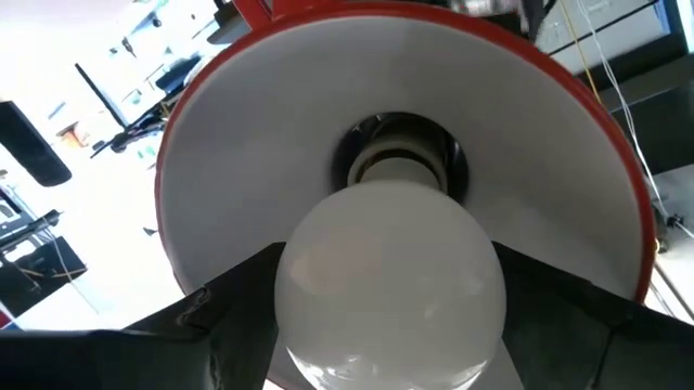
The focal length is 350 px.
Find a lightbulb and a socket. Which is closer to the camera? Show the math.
Lightbulb: pixel (390, 284), depth ≈ 7.6 cm
Socket: pixel (398, 143), depth ≈ 10.7 cm
Comparison: 7.6 < 10.7
Closer: lightbulb
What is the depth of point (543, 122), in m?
0.091
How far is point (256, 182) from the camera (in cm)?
12.0
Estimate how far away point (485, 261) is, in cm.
7.8
